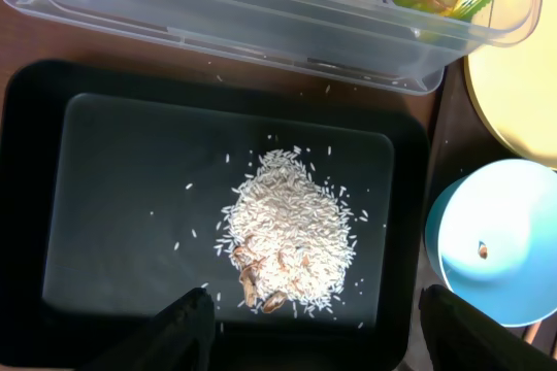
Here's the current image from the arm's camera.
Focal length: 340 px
The black bin at (x=28, y=187) is located 222 mm from the end effector's fingertips.
